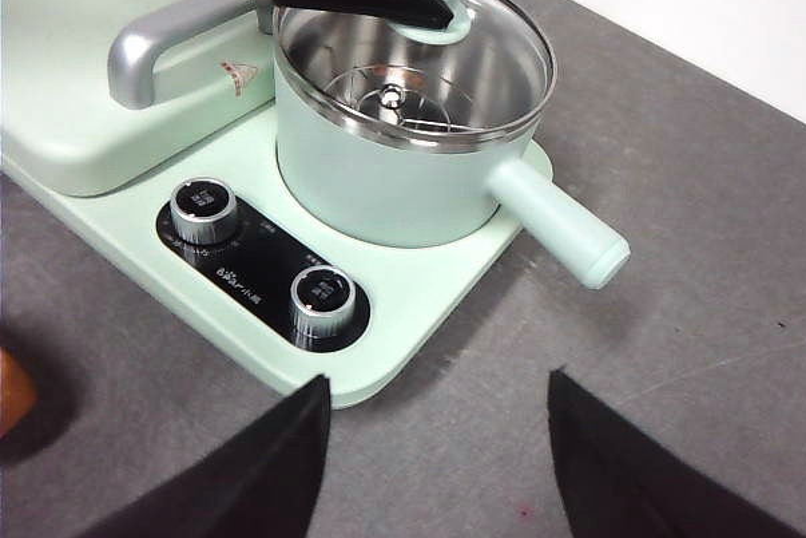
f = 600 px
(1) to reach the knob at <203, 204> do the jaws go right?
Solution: nope
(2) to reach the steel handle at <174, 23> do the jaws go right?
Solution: nope
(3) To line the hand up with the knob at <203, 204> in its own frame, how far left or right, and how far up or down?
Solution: left: 12.6 centimetres and down: 2.3 centimetres
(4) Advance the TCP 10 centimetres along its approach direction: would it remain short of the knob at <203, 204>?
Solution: yep
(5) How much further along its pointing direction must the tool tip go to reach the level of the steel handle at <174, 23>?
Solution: approx. 24.8 centimetres
